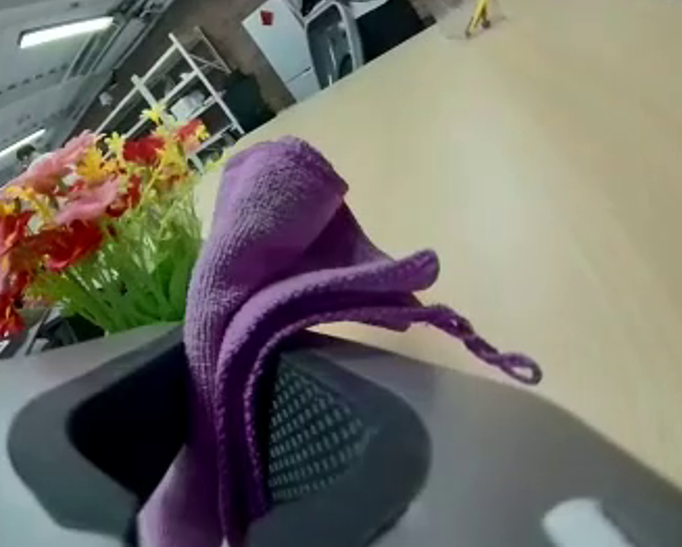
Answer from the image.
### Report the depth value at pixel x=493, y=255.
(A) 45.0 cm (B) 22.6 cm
(B)

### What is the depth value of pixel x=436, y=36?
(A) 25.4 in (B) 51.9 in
(A)

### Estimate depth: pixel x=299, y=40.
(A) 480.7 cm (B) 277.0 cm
(B)

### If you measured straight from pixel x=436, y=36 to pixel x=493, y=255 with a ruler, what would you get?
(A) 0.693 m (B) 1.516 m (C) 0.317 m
(A)

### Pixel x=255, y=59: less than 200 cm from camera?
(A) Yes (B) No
(B)

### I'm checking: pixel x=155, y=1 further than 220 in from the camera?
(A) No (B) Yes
(A)

